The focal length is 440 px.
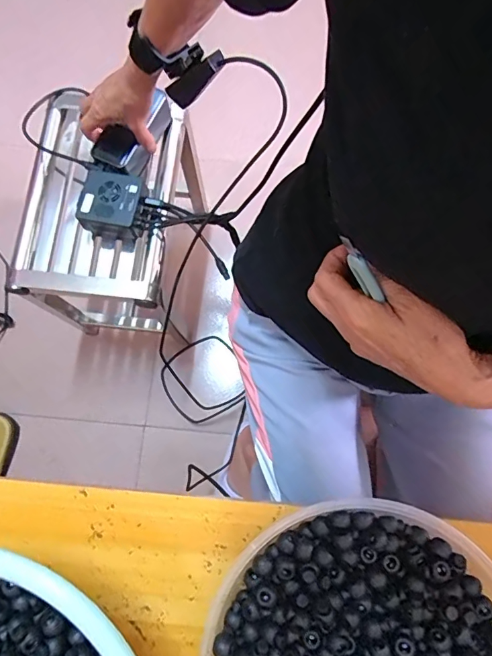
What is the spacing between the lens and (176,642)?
334mm

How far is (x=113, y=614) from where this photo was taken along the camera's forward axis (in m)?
0.34

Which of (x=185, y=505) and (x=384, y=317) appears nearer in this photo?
(x=384, y=317)

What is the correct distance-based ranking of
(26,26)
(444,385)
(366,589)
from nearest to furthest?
(444,385) → (366,589) → (26,26)

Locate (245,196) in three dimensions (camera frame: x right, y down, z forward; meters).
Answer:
(-0.001, -0.172, 0.574)

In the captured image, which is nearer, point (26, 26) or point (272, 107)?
point (272, 107)

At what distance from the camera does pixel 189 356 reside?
89.9 cm

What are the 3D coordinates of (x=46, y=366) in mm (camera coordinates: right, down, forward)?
(-414, 80, 905)

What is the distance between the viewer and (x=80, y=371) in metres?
0.90

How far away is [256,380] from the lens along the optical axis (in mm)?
461

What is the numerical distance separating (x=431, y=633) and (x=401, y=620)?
0.84 inches

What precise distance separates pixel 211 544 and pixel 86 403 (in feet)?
2.00

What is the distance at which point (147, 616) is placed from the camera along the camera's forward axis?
0.34 meters

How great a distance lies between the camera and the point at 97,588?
345 mm

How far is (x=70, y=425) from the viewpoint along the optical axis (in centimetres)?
86.8

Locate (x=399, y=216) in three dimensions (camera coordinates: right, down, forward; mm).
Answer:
(115, -83, 326)

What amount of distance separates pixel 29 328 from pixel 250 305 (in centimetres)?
66.1

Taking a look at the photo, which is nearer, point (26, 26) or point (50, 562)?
point (50, 562)

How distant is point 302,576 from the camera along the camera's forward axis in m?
0.32

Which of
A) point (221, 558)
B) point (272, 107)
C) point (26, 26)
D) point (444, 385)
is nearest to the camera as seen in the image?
point (444, 385)

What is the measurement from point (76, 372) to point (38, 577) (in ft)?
2.18

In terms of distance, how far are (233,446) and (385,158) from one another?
2.080ft

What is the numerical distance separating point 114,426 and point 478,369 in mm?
742
